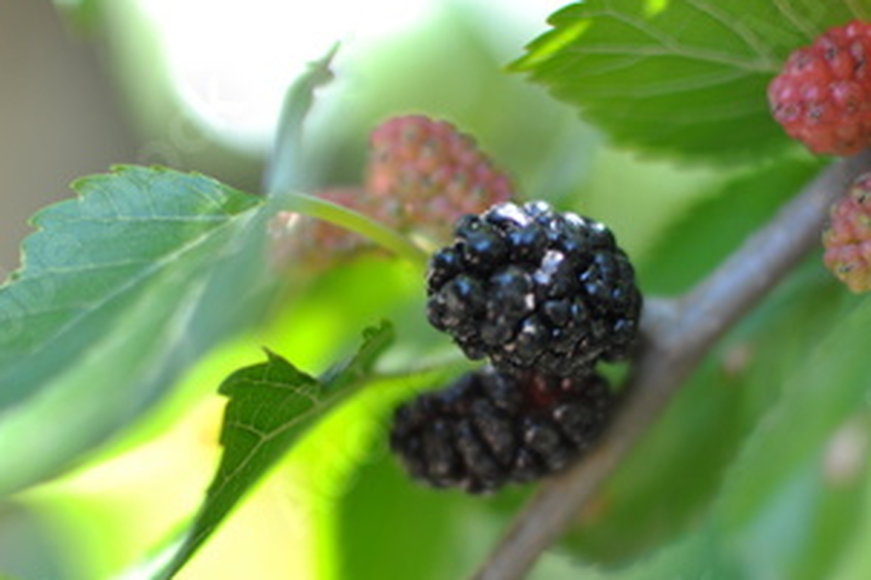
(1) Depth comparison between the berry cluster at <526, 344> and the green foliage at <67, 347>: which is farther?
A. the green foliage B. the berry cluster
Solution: B.
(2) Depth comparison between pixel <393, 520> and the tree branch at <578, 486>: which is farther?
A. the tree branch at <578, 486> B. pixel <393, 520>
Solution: B.
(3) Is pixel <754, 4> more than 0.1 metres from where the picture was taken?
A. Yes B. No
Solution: A.
